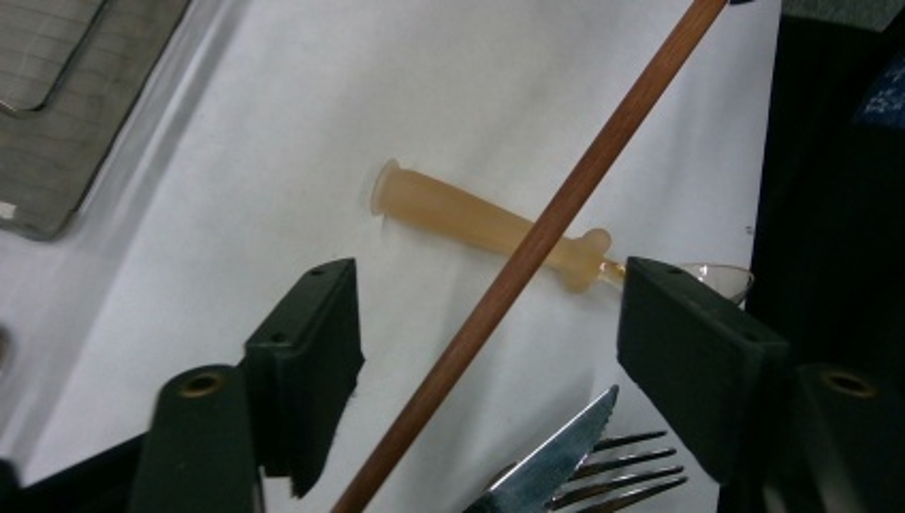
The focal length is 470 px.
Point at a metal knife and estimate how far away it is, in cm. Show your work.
Pixel: (556, 458)
Opposite edges: (539, 446), (567, 481)
Size in pixels = √((567 − 539)² + (481 − 446)²) = 45 px
Physical size ≈ 1.3 cm
Distance = focal length × physical size / size in pixels = 470 × 1.3 / 45 = 13.6 cm
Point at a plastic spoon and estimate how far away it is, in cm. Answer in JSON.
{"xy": [470, 221], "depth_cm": 15.8}
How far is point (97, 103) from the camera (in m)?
0.168
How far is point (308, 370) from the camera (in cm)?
6.7
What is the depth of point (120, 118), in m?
0.179
